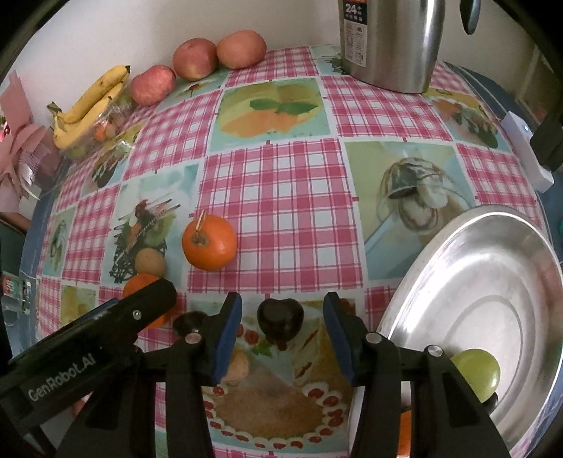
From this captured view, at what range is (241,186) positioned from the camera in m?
0.164

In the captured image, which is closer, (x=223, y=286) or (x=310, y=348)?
(x=310, y=348)

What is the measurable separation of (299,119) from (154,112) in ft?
0.777

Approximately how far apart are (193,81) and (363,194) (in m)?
0.322

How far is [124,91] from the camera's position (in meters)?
0.235

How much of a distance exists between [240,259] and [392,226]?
10.7 cm

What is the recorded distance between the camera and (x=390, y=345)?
0.067 meters

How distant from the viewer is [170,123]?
0.216m

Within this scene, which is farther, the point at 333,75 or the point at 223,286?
the point at 333,75

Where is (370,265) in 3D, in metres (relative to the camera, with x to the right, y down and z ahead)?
(0.057, 0.015, 0.129)

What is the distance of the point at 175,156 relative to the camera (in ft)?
0.631

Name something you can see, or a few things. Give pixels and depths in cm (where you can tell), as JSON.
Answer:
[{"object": "steel flask", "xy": [391, 42]}, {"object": "dark plum", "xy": [280, 319], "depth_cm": 11.2}, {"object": "metal plate", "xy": [493, 282]}, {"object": "green grape", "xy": [479, 372]}]

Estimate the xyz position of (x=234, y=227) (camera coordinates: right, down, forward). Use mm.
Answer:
(-33, -11, 154)

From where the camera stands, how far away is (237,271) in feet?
0.471

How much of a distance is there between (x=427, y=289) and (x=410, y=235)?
4.1 centimetres

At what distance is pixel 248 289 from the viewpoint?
0.138 meters

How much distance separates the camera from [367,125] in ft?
0.537

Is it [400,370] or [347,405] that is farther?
[347,405]
